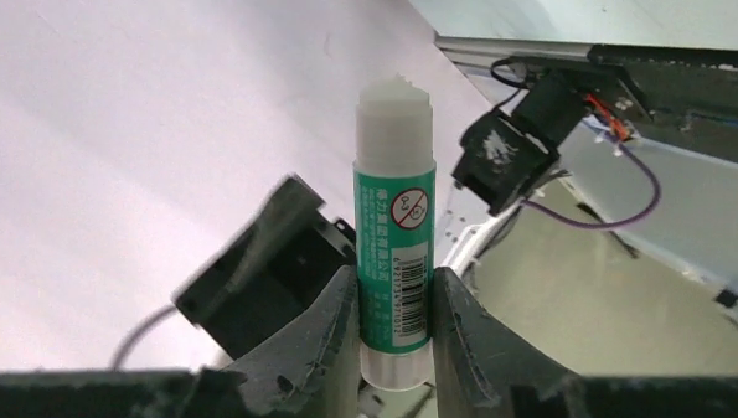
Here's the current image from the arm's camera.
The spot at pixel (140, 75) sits 72 cm from the camera.
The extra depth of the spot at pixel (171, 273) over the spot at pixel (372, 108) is 70 cm.
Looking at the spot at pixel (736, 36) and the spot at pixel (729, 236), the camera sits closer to the spot at pixel (736, 36).
